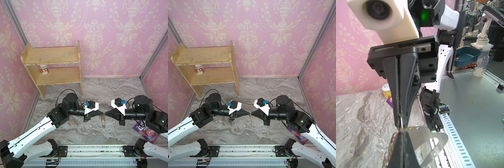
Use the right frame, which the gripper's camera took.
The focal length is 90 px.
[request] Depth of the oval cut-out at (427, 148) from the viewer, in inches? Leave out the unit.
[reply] 15.9
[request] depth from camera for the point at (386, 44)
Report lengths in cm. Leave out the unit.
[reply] 13.1
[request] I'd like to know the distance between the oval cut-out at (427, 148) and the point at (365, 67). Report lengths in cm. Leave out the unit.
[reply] 60.1
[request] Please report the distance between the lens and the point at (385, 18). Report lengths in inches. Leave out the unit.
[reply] 3.2
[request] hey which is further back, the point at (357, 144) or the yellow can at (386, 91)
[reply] yellow can at (386, 91)
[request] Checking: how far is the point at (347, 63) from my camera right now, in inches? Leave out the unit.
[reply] 22.8
